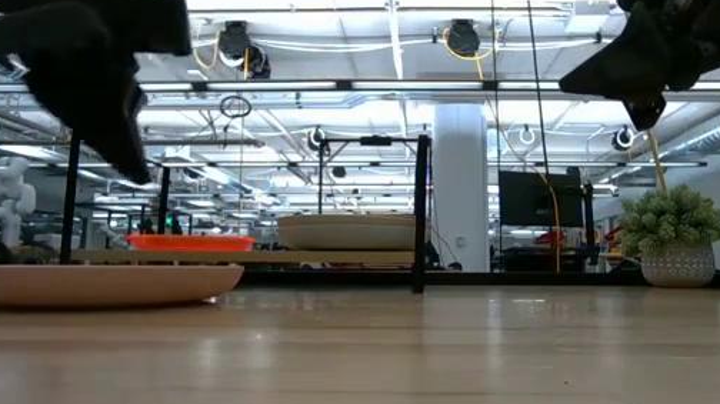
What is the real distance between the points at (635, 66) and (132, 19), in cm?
36.6
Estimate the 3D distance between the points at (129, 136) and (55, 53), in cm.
6.4
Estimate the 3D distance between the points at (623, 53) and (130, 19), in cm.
36.3
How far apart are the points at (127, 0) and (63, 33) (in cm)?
8.9
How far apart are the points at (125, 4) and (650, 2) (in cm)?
40.4
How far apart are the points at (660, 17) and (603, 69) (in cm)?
5.0
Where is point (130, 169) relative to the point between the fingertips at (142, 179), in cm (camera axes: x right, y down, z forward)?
0.0, -0.6, -1.5
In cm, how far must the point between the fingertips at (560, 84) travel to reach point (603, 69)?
3.4
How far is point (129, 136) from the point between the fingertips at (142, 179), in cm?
3.5
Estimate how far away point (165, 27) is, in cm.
33.6
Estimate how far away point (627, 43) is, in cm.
36.3
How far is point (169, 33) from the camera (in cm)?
33.7
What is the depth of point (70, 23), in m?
0.255
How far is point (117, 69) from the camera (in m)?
0.306
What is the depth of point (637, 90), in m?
0.372
